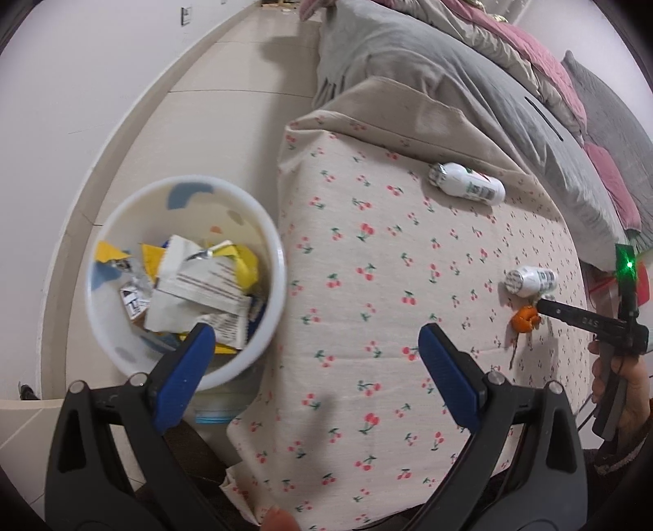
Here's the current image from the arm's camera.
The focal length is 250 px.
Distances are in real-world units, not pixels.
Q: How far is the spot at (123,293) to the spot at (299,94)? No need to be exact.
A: 848 millimetres
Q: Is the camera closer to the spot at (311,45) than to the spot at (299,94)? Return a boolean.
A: False
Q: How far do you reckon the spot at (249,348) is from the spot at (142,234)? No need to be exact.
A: 173 millimetres
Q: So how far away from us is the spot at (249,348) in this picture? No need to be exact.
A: 164 millimetres
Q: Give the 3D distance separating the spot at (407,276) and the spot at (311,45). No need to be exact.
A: 1411 millimetres
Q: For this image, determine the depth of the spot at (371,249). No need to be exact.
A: 208 millimetres
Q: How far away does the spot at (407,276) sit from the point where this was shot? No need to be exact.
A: 206 millimetres
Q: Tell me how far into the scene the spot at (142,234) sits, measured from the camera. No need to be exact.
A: 220 millimetres
